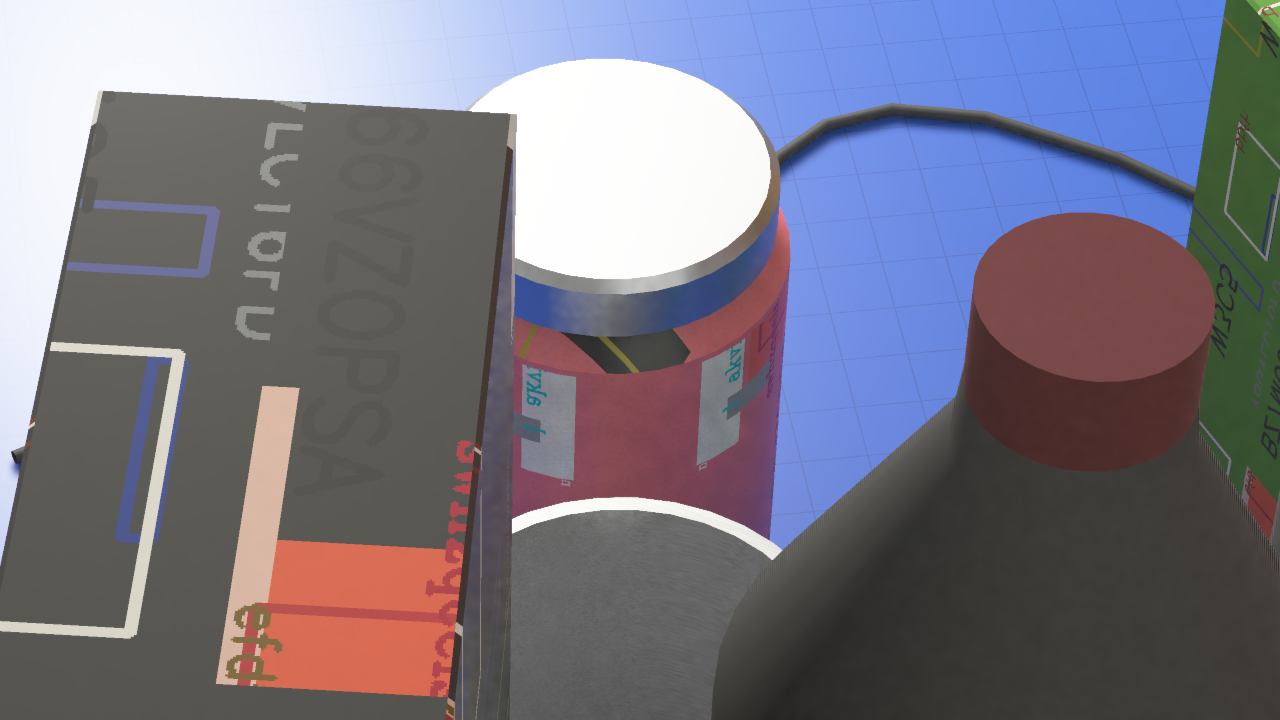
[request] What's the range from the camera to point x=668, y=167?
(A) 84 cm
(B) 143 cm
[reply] (A)
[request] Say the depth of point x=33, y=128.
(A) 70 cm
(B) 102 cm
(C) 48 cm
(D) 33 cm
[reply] (B)
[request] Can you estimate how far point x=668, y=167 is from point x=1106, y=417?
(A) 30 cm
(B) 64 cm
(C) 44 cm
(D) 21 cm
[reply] (A)
